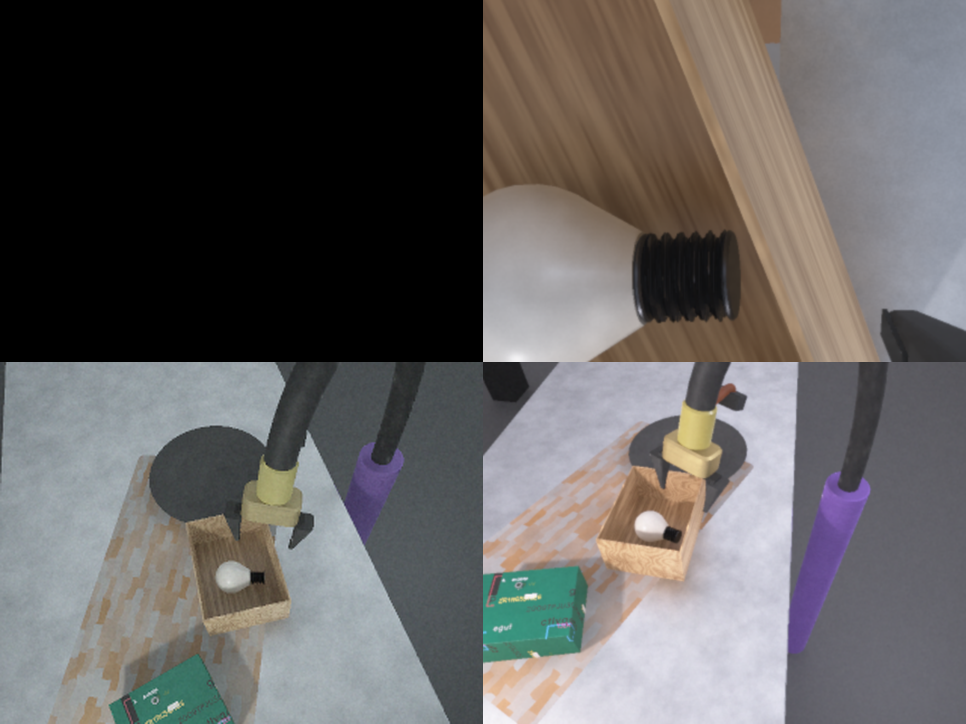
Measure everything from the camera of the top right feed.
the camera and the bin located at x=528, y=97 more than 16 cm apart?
yep

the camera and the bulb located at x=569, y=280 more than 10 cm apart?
yep

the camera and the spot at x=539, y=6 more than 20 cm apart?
yep

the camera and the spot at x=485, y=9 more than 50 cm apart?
nope

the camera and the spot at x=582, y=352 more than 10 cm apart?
yep

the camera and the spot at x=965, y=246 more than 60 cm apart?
nope

